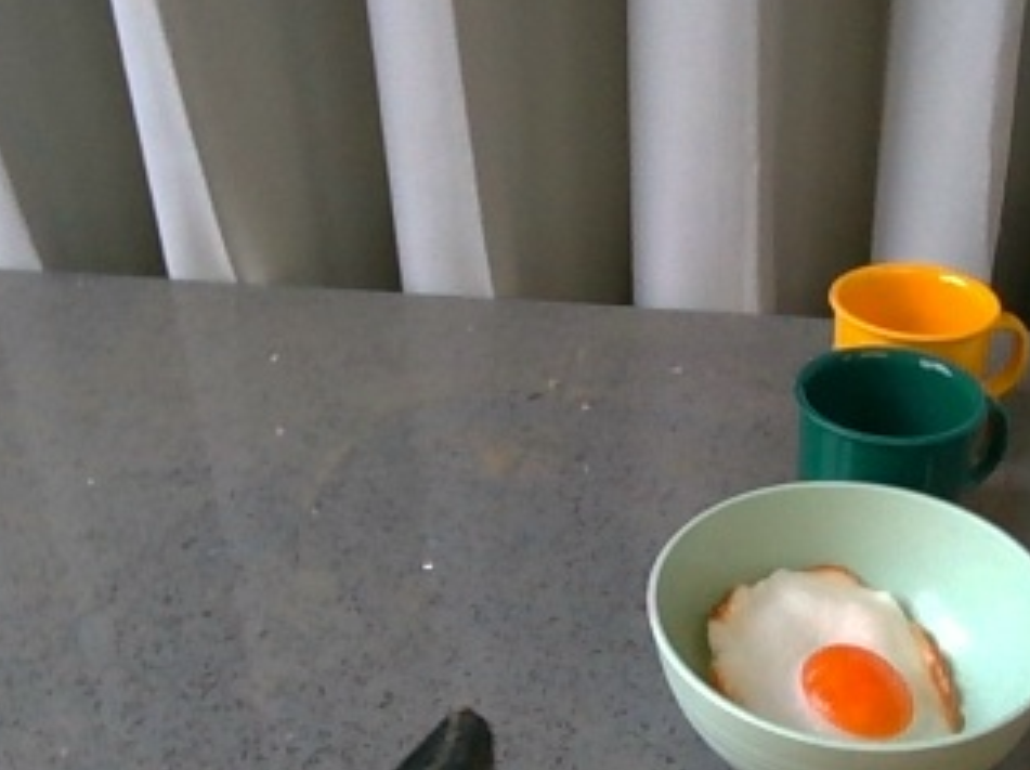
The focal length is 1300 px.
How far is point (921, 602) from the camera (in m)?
0.46
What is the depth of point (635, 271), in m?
0.74
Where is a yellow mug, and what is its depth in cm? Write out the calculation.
Position in the image: (921, 307)
Endpoints: (834, 288), (1029, 350)
Span in pixels = √((1029 − 834)² + (350 − 288)²) = 205 px
True span ≈ 9.9 cm
Depth = focal length × true span / span in pixels = 1300 × 9.9 / 205 = 62.8 cm
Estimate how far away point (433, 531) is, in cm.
53.2
